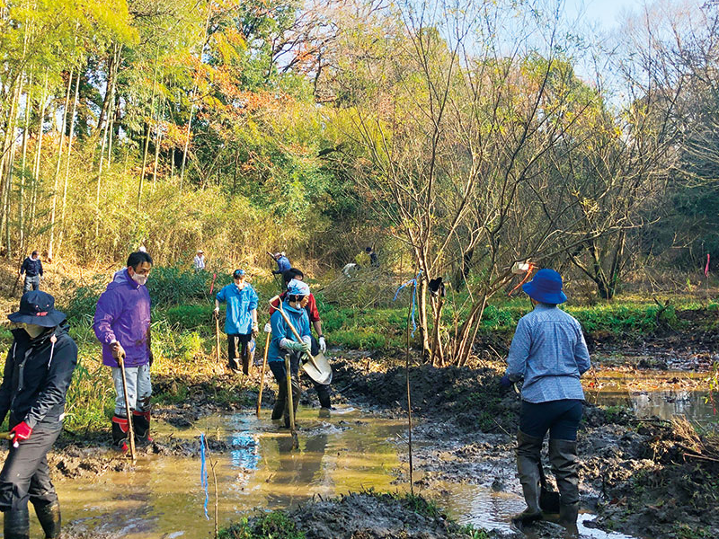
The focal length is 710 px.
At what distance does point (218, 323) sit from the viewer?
1093 cm

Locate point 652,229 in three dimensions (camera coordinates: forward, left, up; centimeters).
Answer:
(2385, -937, 134)

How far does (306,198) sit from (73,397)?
19080mm

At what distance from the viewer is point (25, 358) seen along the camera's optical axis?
14.0 feet

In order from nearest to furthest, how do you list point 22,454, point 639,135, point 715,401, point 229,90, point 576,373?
point 22,454 < point 576,373 < point 715,401 < point 639,135 < point 229,90

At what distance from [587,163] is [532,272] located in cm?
472

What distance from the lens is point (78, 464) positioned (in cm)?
587

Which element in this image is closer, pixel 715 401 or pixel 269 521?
pixel 269 521

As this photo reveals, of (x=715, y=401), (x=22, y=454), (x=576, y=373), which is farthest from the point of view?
(x=715, y=401)

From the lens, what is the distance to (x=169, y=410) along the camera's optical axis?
8.20 metres

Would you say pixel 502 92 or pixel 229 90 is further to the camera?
pixel 229 90

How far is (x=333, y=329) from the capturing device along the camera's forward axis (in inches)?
558

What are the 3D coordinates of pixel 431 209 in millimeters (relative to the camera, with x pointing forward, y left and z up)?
(9844, -980, 832)

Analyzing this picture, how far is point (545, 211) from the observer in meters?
12.2

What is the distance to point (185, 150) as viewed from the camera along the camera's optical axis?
20.8 metres

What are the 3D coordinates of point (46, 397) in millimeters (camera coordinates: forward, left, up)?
(4166, 1896, -777)

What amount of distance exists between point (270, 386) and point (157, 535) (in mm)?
5180

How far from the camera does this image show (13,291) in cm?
1462

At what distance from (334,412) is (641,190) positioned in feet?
27.0

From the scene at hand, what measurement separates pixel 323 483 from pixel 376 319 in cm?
881

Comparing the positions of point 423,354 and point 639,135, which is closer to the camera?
point 423,354

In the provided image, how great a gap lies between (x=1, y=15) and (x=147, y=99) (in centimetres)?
686

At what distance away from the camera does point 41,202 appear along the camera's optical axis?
16813 mm
